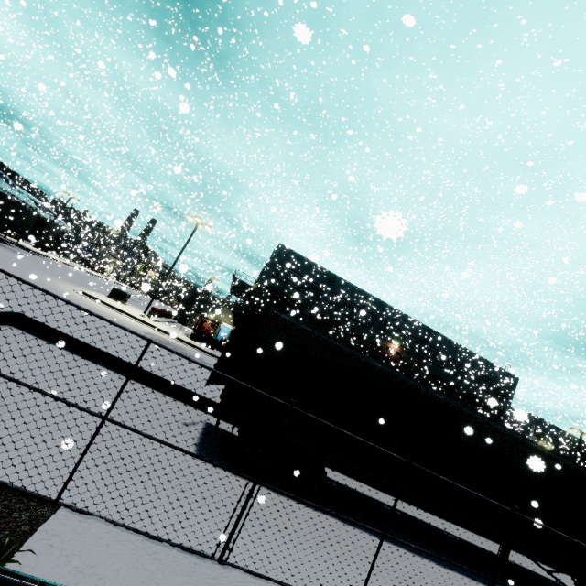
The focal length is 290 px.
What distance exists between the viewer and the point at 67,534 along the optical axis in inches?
117

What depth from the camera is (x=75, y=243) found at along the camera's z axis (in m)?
68.3

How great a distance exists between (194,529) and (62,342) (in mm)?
4221

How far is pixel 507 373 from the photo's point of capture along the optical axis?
43.9m

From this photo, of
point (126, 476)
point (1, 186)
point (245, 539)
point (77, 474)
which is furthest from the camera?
point (1, 186)

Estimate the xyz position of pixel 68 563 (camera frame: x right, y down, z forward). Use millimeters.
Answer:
(-2044, 2460, 2664)

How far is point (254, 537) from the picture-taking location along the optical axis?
4.56 metres

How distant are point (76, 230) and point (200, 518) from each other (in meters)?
83.5

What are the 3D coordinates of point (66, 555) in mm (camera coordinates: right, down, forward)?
(-2110, 2443, 2729)

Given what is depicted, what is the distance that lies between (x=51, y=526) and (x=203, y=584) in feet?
5.51

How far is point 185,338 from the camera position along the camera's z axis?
83.4 feet

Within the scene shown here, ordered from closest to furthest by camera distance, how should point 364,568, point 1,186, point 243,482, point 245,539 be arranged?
point 245,539
point 364,568
point 243,482
point 1,186

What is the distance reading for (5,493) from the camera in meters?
3.17

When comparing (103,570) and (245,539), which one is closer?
(103,570)

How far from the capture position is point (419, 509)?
458 inches

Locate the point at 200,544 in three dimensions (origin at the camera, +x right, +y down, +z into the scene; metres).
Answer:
(-1.15, 3.12, 3.63)

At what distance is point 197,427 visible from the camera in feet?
28.6

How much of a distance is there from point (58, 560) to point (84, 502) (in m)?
1.10

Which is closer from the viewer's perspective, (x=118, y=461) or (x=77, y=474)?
(x=77, y=474)

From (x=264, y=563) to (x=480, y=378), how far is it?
48.5 m

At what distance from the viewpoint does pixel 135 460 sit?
221 inches

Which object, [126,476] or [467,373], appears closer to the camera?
[126,476]

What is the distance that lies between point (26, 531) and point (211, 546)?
2.14 meters
